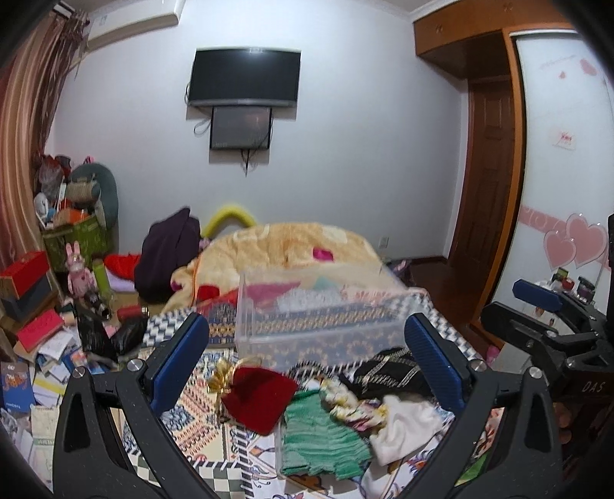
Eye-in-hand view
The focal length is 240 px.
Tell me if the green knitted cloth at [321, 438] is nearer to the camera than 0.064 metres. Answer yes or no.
No
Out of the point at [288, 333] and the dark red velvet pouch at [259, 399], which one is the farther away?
point at [288, 333]
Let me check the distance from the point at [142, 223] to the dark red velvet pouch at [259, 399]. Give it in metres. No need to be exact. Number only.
1.72
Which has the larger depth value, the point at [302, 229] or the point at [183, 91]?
point at [183, 91]
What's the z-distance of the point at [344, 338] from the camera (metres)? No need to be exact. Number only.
0.27
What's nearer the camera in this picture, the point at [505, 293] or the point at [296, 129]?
point at [505, 293]
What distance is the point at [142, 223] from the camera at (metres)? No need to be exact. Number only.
1.42
